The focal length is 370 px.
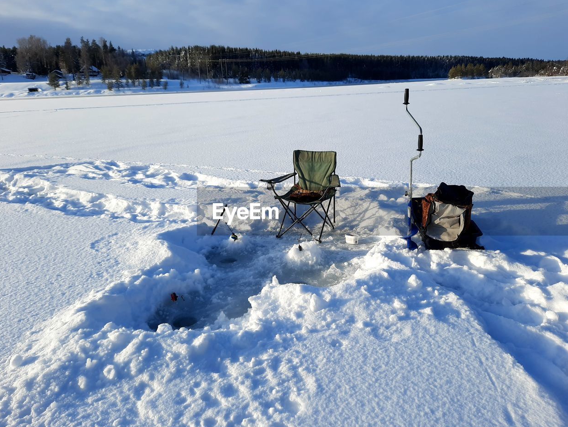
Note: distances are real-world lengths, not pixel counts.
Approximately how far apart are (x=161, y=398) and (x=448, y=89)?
80.9 feet

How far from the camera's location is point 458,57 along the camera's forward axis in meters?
78.1

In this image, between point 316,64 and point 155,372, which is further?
point 316,64

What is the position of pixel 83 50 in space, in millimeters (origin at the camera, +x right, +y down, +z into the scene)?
(-31010, -25217, 56529)

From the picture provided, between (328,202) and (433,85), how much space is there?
2498 cm

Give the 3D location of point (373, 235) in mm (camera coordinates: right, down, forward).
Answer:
(839, 203, 3439)

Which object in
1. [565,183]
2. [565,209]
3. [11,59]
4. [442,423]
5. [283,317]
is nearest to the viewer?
[442,423]

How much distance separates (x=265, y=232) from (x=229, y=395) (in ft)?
6.94

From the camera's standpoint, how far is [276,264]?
3.01 meters

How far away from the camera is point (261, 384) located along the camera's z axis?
5.47ft

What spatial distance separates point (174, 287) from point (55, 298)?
75 centimetres

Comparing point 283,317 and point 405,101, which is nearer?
point 283,317

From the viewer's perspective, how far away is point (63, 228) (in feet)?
11.7

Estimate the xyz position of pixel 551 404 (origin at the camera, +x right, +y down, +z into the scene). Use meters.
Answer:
(1.11, 0.79, 1.53)

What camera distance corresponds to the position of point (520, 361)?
1791 millimetres

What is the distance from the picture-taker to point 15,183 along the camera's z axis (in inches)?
204

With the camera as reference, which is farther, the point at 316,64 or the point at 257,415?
the point at 316,64

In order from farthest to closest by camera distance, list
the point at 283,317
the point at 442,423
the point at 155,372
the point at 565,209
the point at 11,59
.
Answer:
the point at 11,59 > the point at 565,209 > the point at 283,317 > the point at 155,372 > the point at 442,423

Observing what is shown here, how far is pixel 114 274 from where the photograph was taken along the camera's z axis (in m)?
2.68

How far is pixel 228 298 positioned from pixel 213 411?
1.07 m

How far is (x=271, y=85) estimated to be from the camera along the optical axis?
44460 mm

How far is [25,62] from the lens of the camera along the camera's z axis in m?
54.1

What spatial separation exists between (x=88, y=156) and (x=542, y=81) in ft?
90.1
